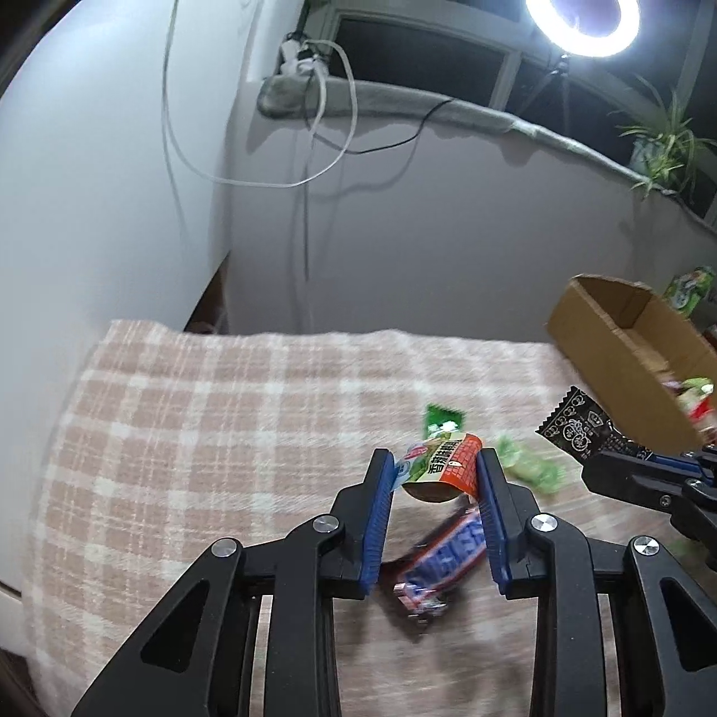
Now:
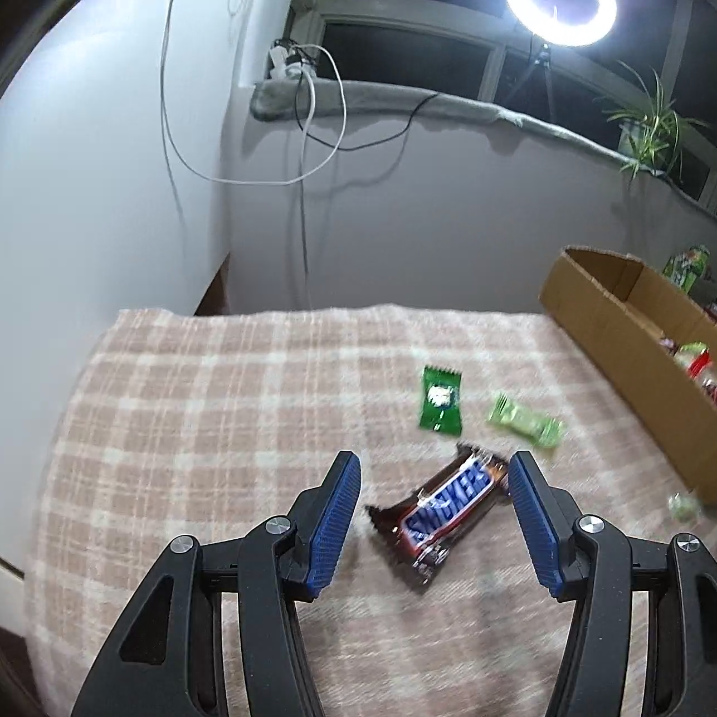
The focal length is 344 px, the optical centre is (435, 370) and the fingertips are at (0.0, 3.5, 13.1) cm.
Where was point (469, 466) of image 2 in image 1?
[470, 520]
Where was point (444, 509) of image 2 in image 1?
[443, 565]
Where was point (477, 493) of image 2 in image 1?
[476, 548]
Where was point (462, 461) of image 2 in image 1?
[462, 514]
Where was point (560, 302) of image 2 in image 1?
[566, 332]
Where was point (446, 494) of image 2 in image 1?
[446, 550]
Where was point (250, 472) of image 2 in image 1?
[246, 516]
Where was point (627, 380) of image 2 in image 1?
[629, 419]
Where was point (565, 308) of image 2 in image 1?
[571, 339]
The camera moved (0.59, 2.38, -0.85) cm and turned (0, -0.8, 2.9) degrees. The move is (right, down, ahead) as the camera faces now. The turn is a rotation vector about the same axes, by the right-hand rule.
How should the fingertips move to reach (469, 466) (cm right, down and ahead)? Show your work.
In image 1: (470, 520)
Lens distortion: too large to triangulate
Depth by eye ≈ 16.0 cm
Right of the camera = (x - centre x) * depth / focal length = (469 - 435) * 16.0 / 344 = 1.6 cm
Down from the camera = (y - centre y) * depth / focal length = (466 - 370) * 16.0 / 344 = 4.5 cm
From the fingertips = (right, down, depth) - fingertips = (1.6, 4.5, 16.0) - (0.0, 3.5, 13.1) = (1.6, 1.0, 2.9) cm
If I closed now, would that point be between the fingertips? no
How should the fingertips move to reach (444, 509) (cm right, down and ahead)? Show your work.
In image 1: (443, 565)
Lens distortion: too large to triangulate
Depth by eye ≈ 14.1 cm
Right of the camera ≈ 0.4 cm
Down from the camera ≈ 6.0 cm
From the fingertips = (right, down, depth) - fingertips = (0.4, 6.0, 14.1) - (0.0, 3.5, 13.1) = (0.4, 2.5, 1.0) cm
If I closed now, would that point be between the fingertips? no
